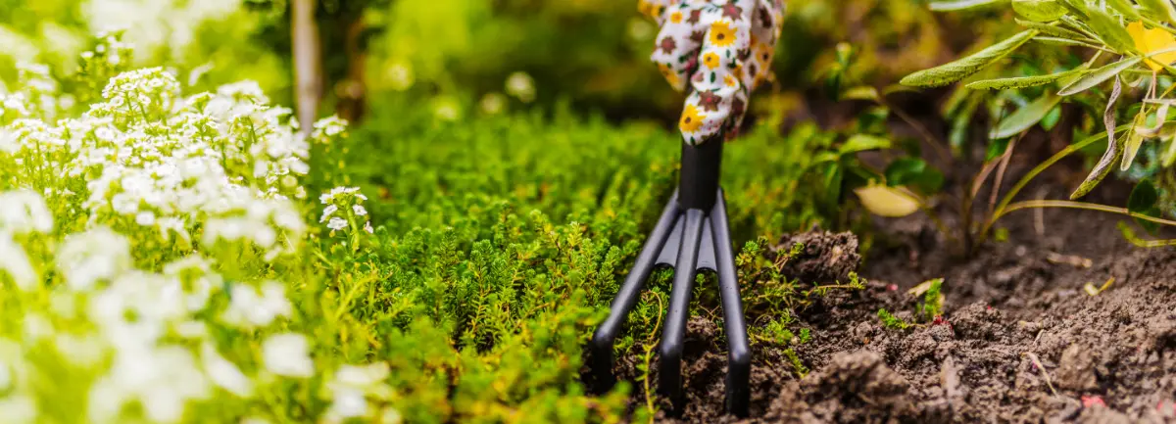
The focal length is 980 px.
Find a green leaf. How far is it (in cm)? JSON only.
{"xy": [968, 63], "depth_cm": 53.0}
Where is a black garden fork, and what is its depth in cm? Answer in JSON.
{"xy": [688, 255], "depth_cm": 51.8}
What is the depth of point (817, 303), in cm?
56.2
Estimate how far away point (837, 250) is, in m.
0.56
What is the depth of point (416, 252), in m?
0.55
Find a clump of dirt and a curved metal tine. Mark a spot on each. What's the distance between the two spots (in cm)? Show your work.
Clump of dirt: pixel (819, 255), depth ≈ 56.5 cm
Curved metal tine: pixel (731, 315), depth ≈ 47.9 cm
Gap in the image plane ≈ 6.8 cm
Depth gap = 56.5 - 47.9 = 8.6 cm
Total distance = √(gap in the image plane² + depth gap²) = √(6.8² + 8.6²) = 11.0 cm
